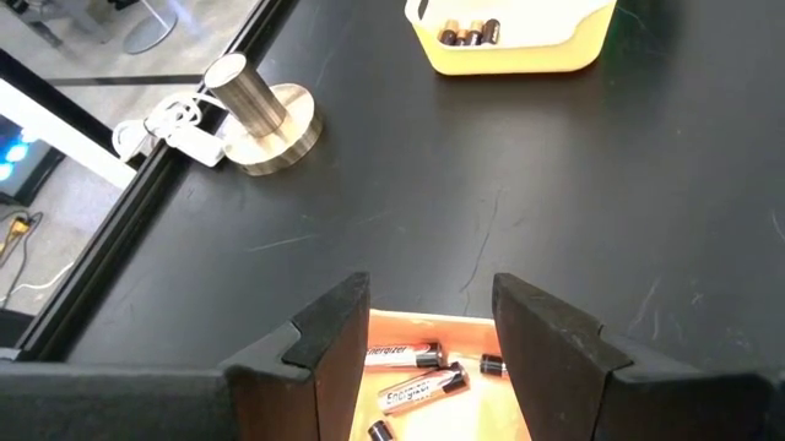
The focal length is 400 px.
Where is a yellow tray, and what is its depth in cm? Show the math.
Location: (566, 44)
Edges: (418, 37), (604, 37)
Size in pixels = 604 − 418 = 186 px
Physical size ≈ 15.8 cm
Distance = focal length × physical size ÷ size in pixels = 400 × 15.8 ÷ 186 = 34.0 cm
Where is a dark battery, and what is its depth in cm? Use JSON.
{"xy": [492, 361], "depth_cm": 23.1}
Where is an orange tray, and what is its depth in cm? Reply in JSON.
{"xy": [472, 415], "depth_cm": 22.9}
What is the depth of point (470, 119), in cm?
35.7
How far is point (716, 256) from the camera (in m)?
0.24
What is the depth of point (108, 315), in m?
0.36
